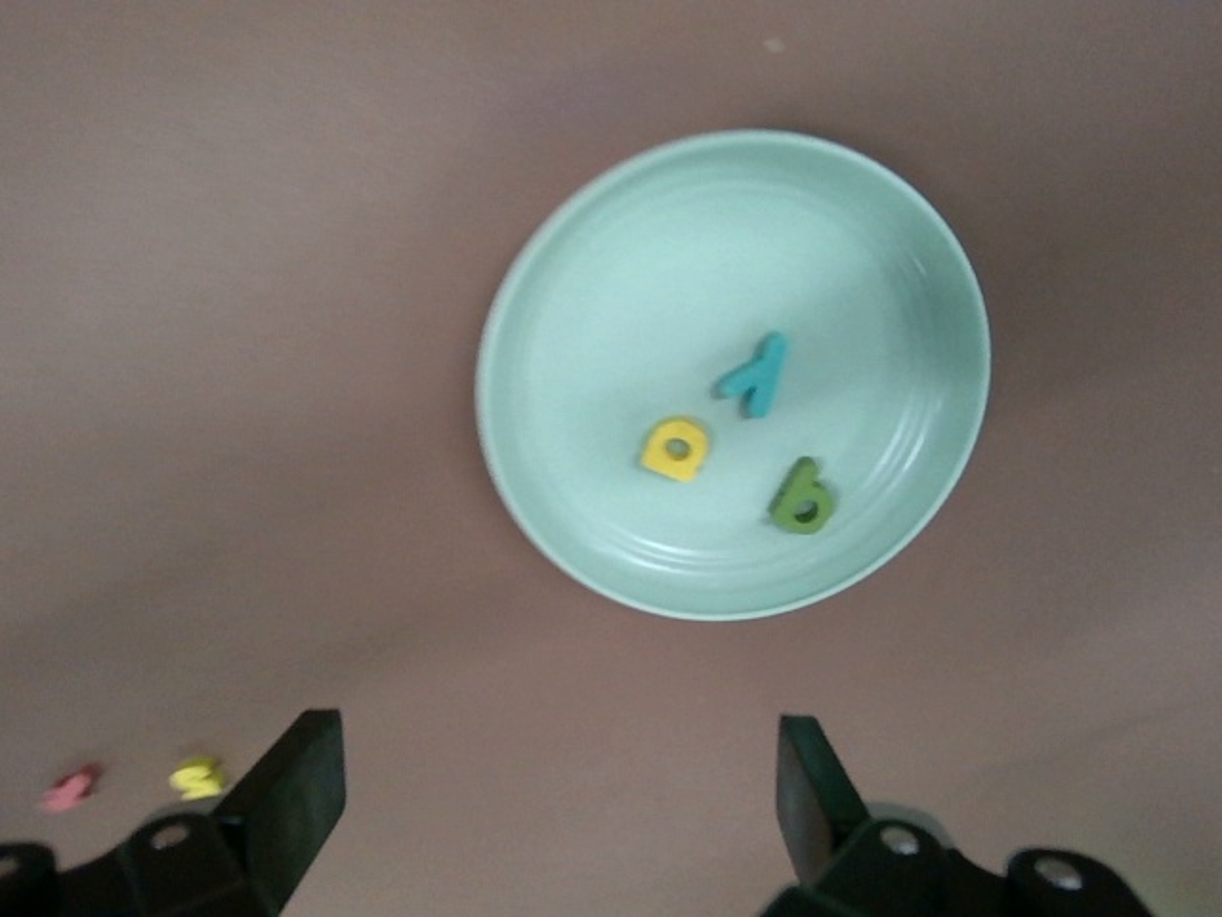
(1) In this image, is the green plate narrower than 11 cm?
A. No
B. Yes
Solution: A.
